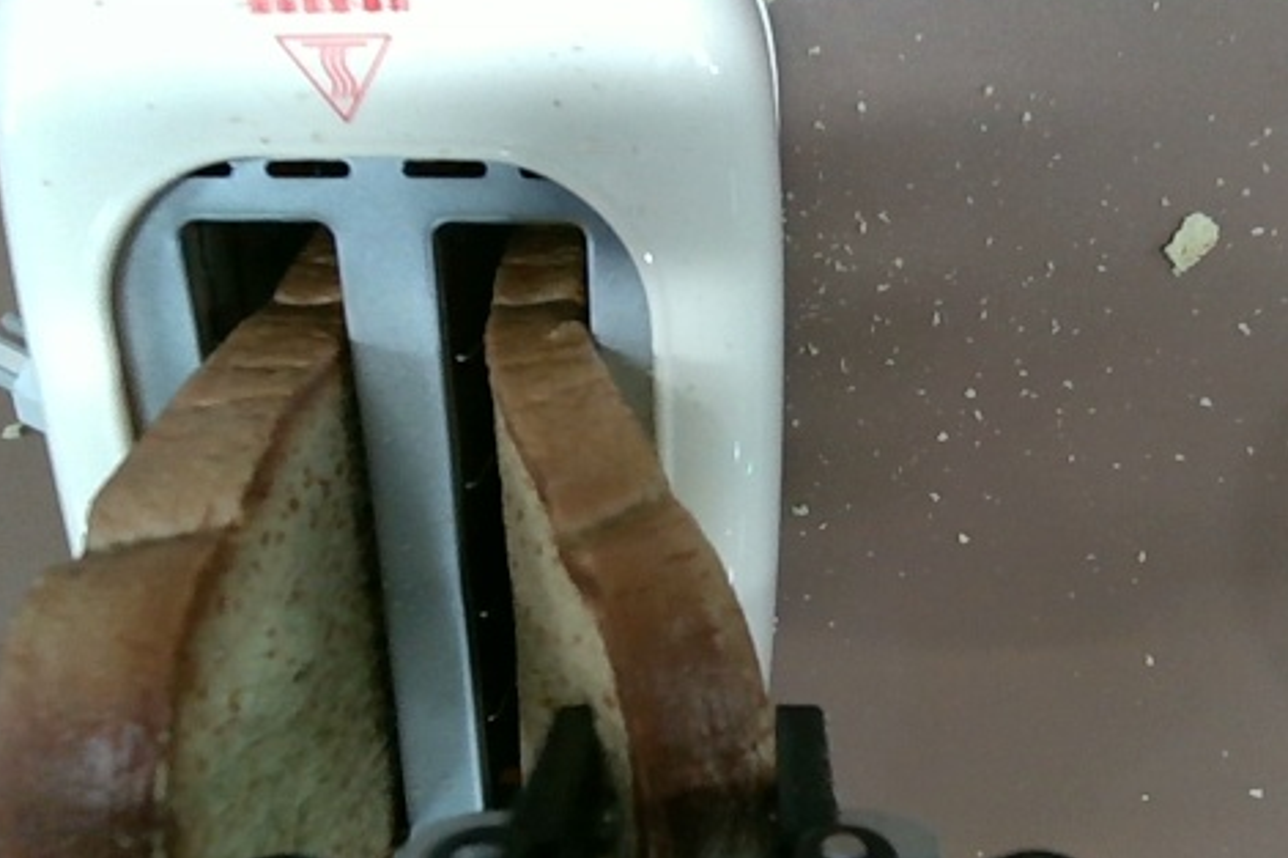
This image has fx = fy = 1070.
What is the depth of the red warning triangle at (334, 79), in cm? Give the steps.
Physical span ≈ 1.1 cm
Opposite edges: (334, 34), (334, 111)
Span in the image = 111 − 34 = 77 px
Distance from the camera = focal length × physical span / span in the image = 1070 × 1.1 / 77 = 15.3 cm
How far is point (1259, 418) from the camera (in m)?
0.358
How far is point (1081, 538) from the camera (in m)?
0.373
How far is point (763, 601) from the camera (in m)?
0.207
